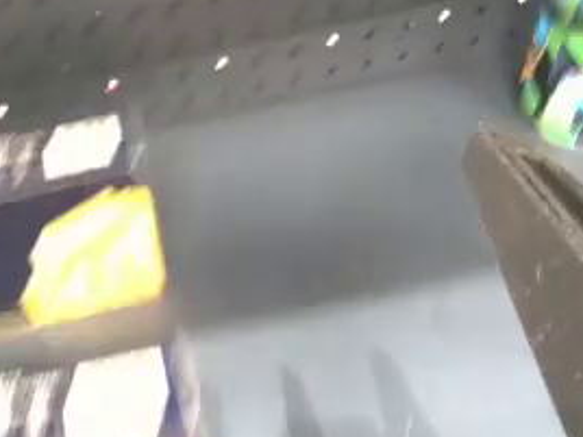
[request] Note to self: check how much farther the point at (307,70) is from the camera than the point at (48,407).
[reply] 24.0 cm
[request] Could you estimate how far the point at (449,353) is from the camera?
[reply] 37.5 cm
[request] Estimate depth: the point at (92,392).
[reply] 23.8 cm
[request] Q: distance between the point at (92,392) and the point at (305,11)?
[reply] 28.1 cm
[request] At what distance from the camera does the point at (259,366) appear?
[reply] 36.5 cm
